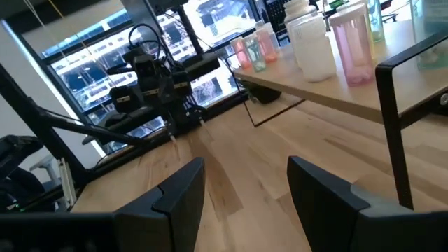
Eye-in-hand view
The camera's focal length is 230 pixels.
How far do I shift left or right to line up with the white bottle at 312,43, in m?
right: 0.072 metres
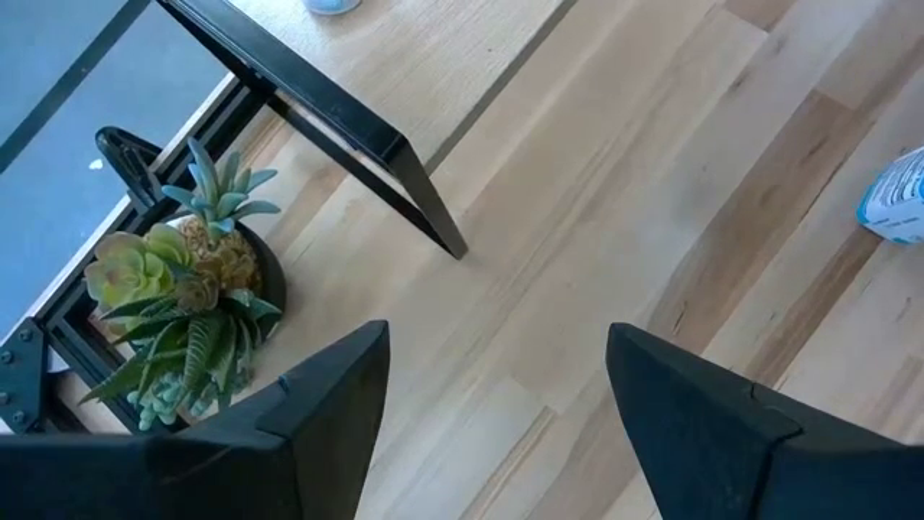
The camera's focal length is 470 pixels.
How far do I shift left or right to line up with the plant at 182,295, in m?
left: 0.156 metres
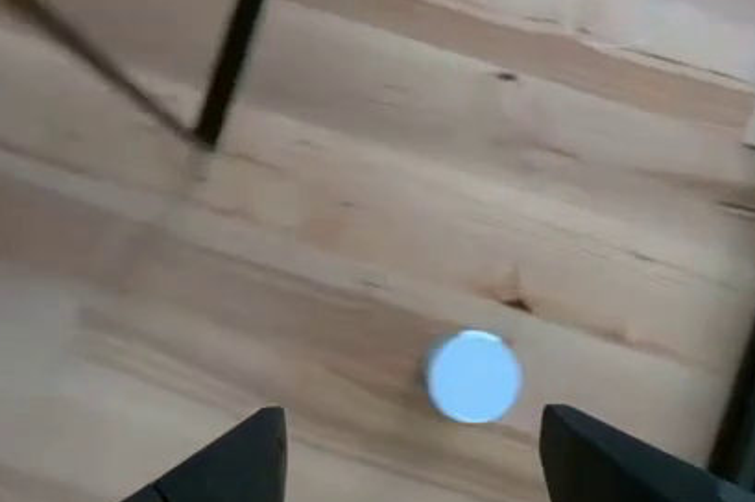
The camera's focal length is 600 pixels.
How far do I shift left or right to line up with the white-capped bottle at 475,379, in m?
right: 0.022 metres
